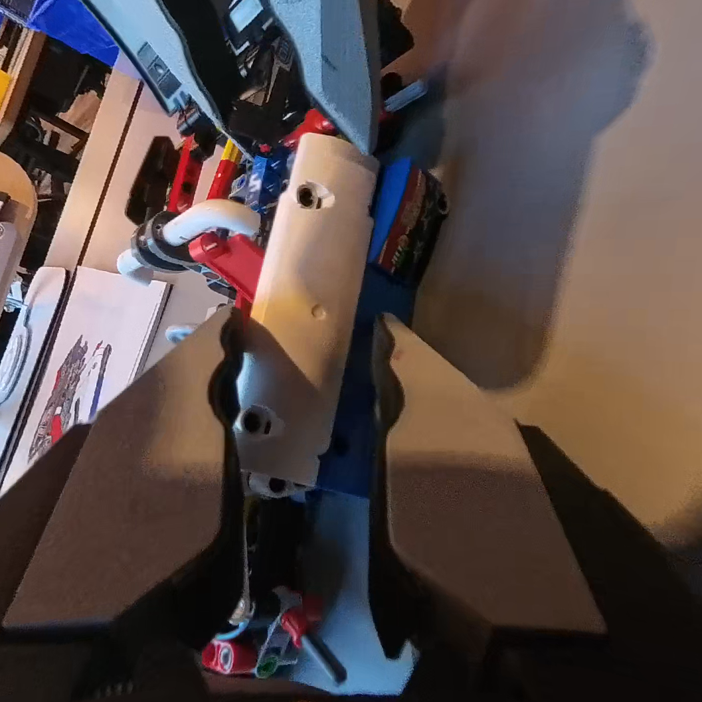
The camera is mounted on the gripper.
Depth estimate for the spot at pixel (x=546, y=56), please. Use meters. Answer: 0.166 m.
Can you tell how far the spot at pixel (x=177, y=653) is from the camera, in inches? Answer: 2.3 in.
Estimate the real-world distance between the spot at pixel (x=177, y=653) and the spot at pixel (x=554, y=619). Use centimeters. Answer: 4.4 cm.
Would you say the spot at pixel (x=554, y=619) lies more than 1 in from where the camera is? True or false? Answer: True.
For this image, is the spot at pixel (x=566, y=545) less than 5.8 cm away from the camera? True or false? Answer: False.
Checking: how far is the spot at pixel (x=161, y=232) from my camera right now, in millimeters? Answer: 167 mm.
